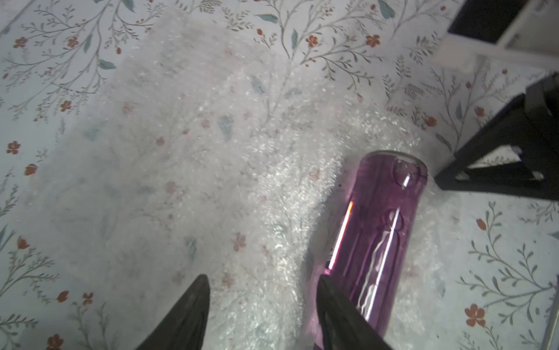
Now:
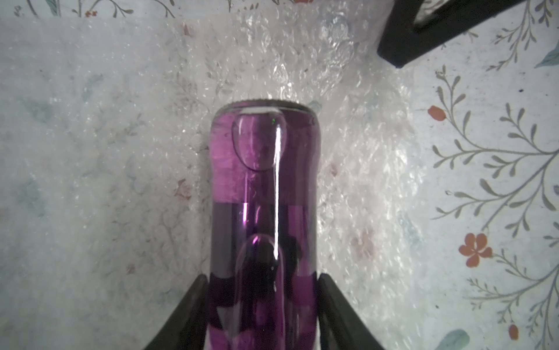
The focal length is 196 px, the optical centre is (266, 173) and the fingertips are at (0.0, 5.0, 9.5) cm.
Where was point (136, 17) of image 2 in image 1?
[335, 76]
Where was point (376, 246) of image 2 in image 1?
[419, 276]
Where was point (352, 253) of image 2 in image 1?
[407, 271]
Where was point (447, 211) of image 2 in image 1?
[466, 282]
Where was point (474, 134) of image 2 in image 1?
[499, 249]
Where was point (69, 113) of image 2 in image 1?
[272, 98]
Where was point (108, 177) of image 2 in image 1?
[277, 142]
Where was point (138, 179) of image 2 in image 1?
[293, 154]
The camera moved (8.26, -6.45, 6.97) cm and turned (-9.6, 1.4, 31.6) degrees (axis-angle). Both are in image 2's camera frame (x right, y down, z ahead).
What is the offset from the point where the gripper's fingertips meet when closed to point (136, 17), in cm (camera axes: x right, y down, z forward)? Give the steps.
Match in image 1: (335, 76)
Lens distortion: small
Without the rotation = (335, 76) rotated by (9.6, -1.4, -31.6) degrees = (260, 9)
Disparity in x = 260 - 136 = 124 px
Pixels from centre = 260 - 266 = -6 px
Depth = (focal length · move right - pixels from centre · move ahead) / disparity = (196 · 8.26 - (-6) · 6.97) / 124 = (1618.96 - (-41.82)) / 124 = 1660.78 / 124 = 13.4 cm
Right of the camera ≈ -8.8 cm
Down from the camera ≈ -10.0 cm
From the fingertips = (right, down, depth) - fingertips = (-8.8, -10.0, 13.4) - (0.0, 5.0, 9.5) = (-8.8, -15.0, 3.9) cm
Between the fingers? no
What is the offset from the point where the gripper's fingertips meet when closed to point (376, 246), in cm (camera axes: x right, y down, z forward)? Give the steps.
Match in image 1: (419, 276)
Lens distortion: small
Without the rotation = (419, 276) rotated by (9.6, -1.4, -31.6) degrees = (427, 151)
Disparity in y = 151 - 246 = -95 px
Pixels from centre = 151 - 173 = -22 px
Depth = (focal length · move down - pixels from centre · move ahead) / disparity = (196 · (-6.45) - (-22) · 6.97) / (-95) = (-1264.2 - (-153.34)) / (-95) = -1110.86 / (-95) = 11.7 cm
Right of the camera ≈ 6.6 cm
Down from the camera ≈ 4.1 cm
From the fingertips = (right, down, depth) - fingertips = (6.6, 4.1, 11.7) - (0.0, 5.0, 9.5) = (6.6, -0.9, 2.2) cm
Between the fingers? no
